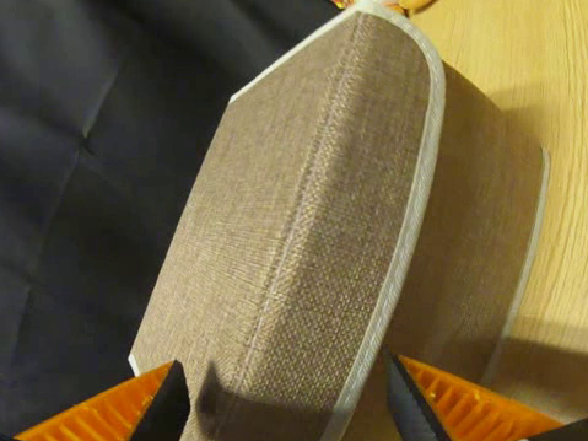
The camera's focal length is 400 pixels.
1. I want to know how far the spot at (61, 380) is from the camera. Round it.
roughly 0.73 m
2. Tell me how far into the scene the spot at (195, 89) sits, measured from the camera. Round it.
roughly 0.84 m
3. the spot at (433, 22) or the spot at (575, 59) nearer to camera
the spot at (575, 59)
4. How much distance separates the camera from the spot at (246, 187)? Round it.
roughly 0.19 m
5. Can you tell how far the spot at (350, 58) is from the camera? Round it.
roughly 0.15 m
